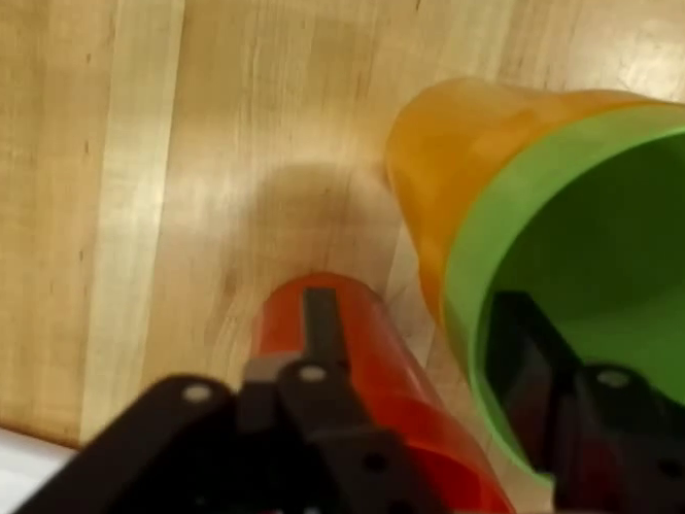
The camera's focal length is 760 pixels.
> Compute the depth of the surface at (x=303, y=262) in camera coordinates. Roughly is fine.
Around 34 cm.
> Compute the depth of the surface at (x=678, y=199) in camera coordinates. Roughly is fine.
Around 23 cm.
> Compute the depth of the surface at (x=353, y=153) in camera coordinates. Roughly is fine.
Around 32 cm.
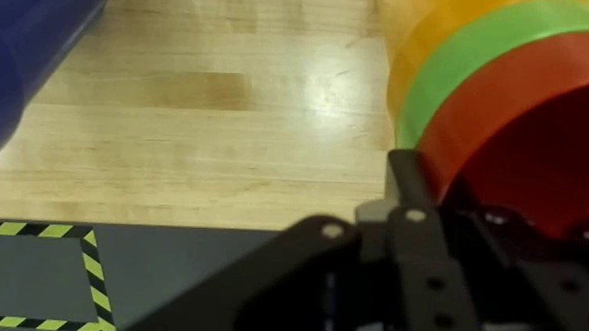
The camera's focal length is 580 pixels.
> Compute the depth of the surface at (x=12, y=35) in camera coordinates. Roughly is fine.
Around 23 cm.
> Compute the depth of the surface at (x=139, y=279) in camera coordinates. Roughly is fine.
Around 173 cm.
> Compute the depth of the surface at (x=306, y=180) in camera coordinates. Roughly is fine.
Around 39 cm.
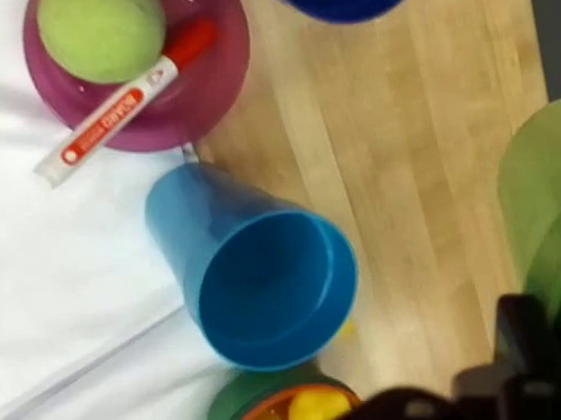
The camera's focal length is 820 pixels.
> Compute the depth of the surface at (x=191, y=275) in camera coordinates. Roughly is fine.
Around 42 cm.
> Compute the depth of the surface at (x=45, y=92) in camera coordinates. Roughly is fine.
Around 49 cm.
> Compute the depth of the surface at (x=282, y=398) in camera coordinates. Roughly is fine.
Around 56 cm.
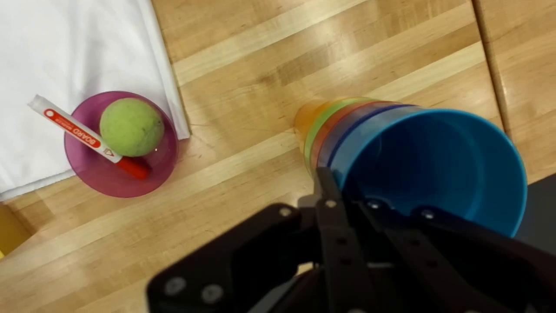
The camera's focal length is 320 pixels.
> Compute the depth of the surface at (x=431, y=46) in camera coordinates. Roughly is fine.
Around 40 cm.
> Compute the depth of the surface at (x=364, y=284) in camera coordinates. Roughly is fine.
Around 8 cm.
> Compute the depth of the surface at (x=198, y=284) in camera coordinates. Roughly is fine.
Around 9 cm.
